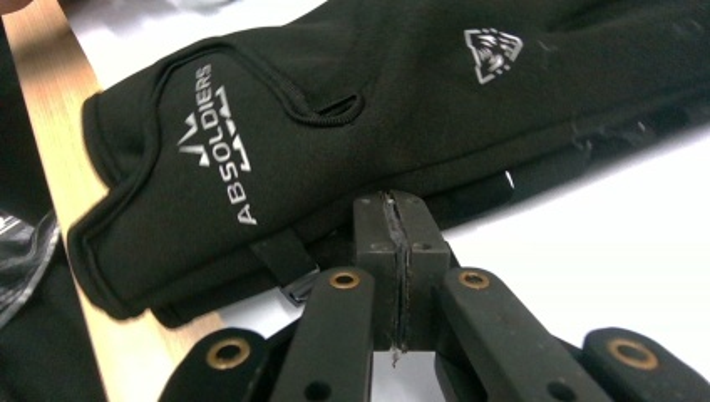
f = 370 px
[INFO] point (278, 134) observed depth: 11.0 cm
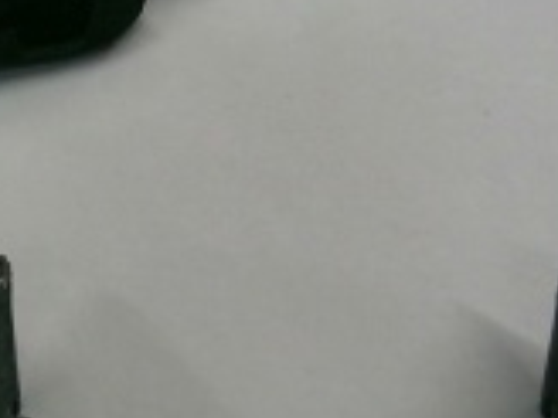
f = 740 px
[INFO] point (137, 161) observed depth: 12.6 cm
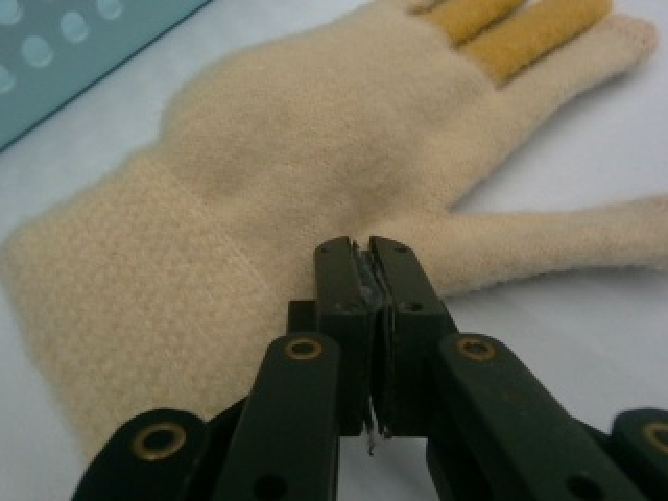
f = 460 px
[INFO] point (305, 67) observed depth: 9.6 cm
